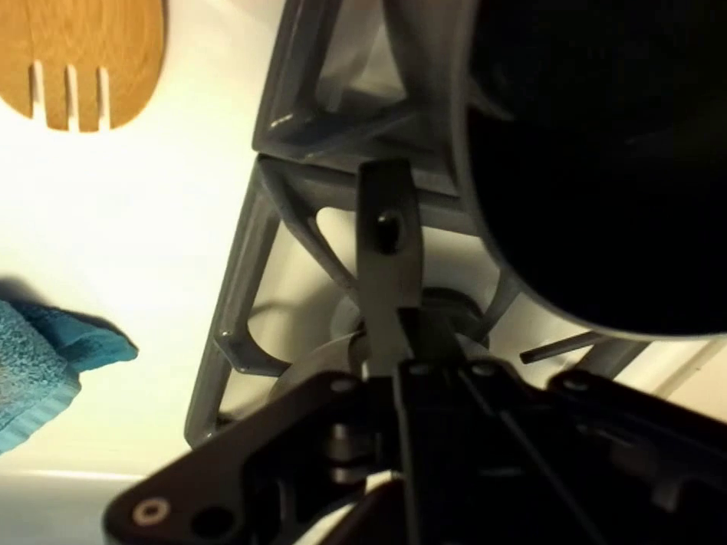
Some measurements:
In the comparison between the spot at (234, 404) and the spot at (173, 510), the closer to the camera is the spot at (173, 510).
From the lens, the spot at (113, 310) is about twenty-eight centimetres away.
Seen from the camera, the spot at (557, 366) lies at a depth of thirty-seven centimetres.
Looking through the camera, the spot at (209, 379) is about thirty-two centimetres away.
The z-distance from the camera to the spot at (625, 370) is thirty-eight centimetres.
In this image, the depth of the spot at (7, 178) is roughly twenty-two centimetres.
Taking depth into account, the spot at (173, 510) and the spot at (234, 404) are twenty-nine centimetres apart.
